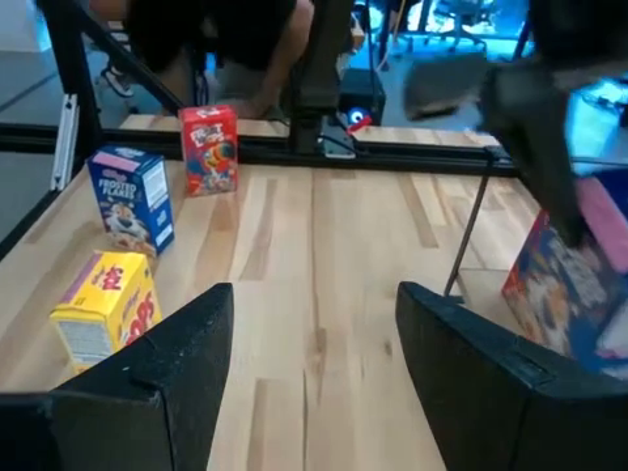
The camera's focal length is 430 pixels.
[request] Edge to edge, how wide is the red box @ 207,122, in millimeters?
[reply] Maybe 73 millimeters.
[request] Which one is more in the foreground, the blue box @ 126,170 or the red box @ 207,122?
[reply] Closer: the blue box
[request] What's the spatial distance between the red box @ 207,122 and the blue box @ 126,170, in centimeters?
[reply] 15.9 centimeters or so.
